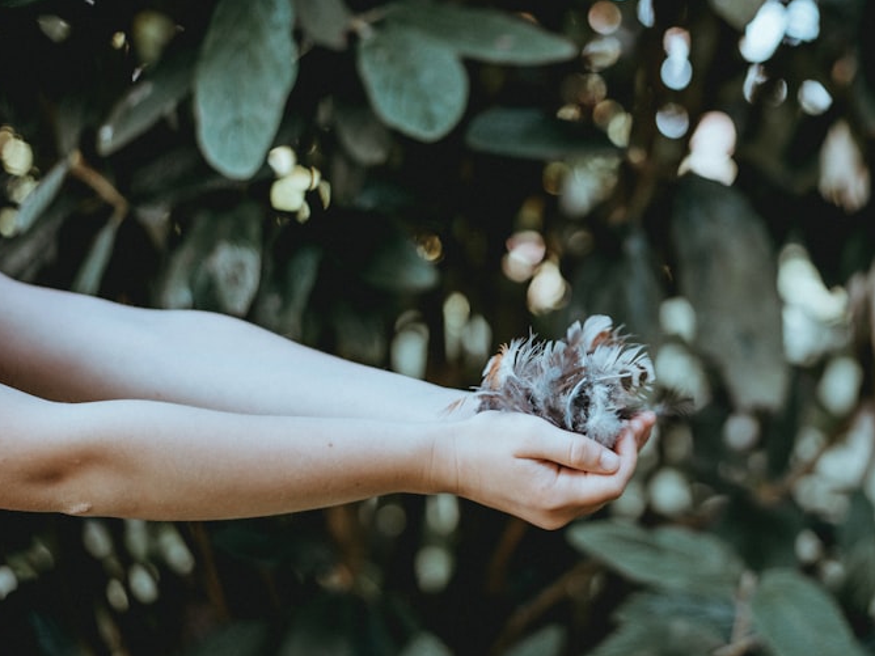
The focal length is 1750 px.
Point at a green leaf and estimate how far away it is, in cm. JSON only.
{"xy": [731, 288], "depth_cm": 125.4}
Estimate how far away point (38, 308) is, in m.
1.01
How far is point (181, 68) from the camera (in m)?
1.12
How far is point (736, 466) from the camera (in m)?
1.57
